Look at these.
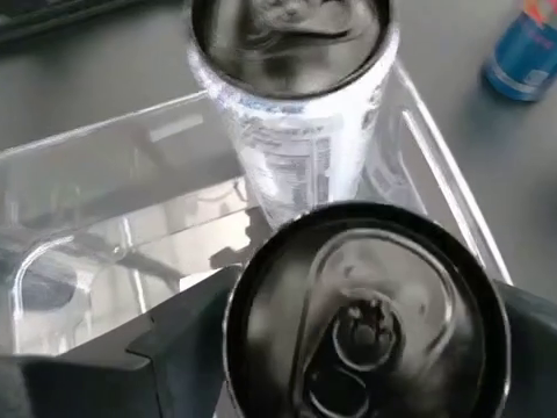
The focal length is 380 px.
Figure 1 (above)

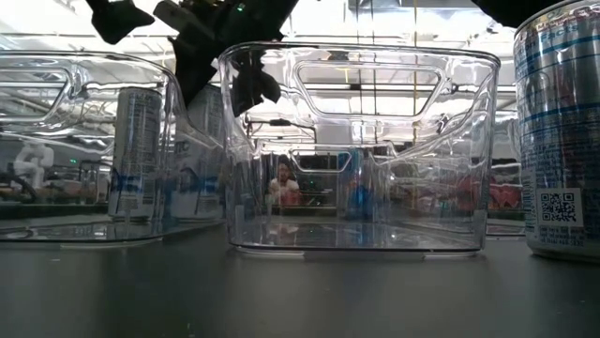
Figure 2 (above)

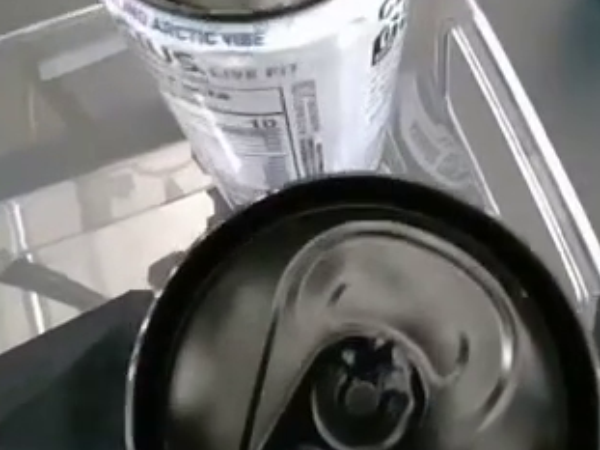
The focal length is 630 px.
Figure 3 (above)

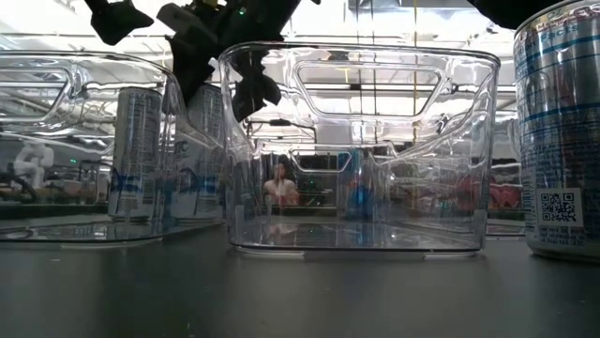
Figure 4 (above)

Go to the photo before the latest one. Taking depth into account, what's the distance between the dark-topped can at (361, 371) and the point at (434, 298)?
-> 1.4cm.
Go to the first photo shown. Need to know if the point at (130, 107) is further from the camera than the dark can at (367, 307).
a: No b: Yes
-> b
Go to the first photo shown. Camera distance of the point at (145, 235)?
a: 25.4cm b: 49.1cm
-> a
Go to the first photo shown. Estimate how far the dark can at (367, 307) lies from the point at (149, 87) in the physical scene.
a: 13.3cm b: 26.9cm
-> b
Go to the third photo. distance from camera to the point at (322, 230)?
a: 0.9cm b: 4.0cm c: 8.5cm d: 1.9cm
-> c
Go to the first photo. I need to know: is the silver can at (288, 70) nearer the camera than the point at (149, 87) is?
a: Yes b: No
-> a
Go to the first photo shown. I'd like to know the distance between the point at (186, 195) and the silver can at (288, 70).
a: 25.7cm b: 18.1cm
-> b
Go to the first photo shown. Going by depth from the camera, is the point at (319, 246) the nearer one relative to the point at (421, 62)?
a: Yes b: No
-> a
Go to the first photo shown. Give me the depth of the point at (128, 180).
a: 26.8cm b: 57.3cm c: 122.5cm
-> a
